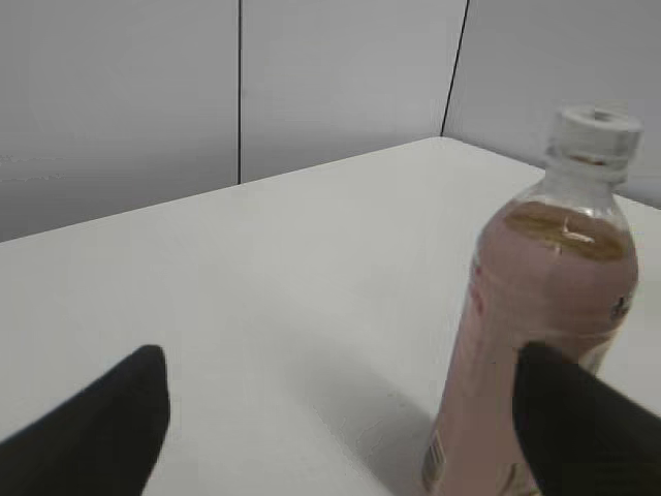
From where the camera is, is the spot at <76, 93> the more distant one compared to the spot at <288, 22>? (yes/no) No
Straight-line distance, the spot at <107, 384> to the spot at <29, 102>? Approximately 16.0 in
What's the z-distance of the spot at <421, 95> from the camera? Approximately 28.9 in
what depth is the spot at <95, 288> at Approximately 11.0 in
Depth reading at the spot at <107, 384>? Approximately 3.8 in
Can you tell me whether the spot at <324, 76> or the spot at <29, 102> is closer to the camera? The spot at <29, 102>
